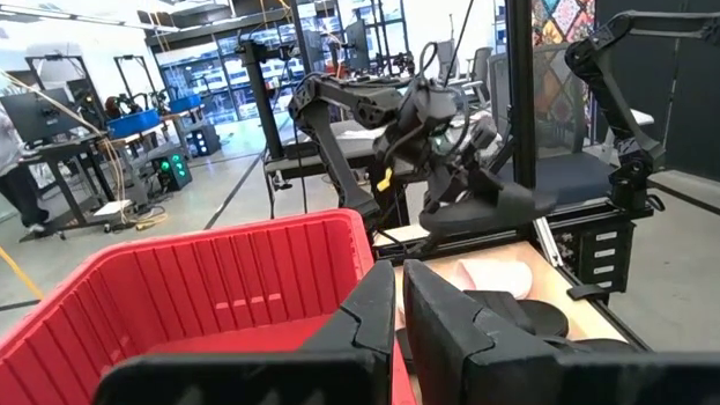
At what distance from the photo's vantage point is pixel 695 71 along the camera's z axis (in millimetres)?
2424

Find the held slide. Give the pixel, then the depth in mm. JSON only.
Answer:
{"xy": [504, 205], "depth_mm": 636}

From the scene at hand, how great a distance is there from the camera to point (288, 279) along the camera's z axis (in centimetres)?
67.0

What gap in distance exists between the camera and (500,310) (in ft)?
1.83

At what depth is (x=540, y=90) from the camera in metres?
2.11

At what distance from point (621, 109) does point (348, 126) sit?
95.9 cm

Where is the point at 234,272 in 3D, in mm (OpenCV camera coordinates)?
(-221, 123, 653)

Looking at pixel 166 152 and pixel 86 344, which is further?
pixel 166 152

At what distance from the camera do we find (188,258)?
2.081 ft

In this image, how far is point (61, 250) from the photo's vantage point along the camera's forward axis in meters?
3.45

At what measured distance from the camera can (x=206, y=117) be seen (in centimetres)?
544.0

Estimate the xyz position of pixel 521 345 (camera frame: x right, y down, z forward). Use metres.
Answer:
(0.026, 0.023, 0.060)

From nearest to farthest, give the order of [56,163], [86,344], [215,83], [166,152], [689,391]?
[689,391]
[86,344]
[56,163]
[166,152]
[215,83]

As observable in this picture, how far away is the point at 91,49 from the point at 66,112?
1.43 meters

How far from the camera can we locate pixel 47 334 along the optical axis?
0.46 m

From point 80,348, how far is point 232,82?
17.530 ft

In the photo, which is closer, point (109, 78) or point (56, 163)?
point (56, 163)

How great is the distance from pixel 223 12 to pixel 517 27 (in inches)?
216.98
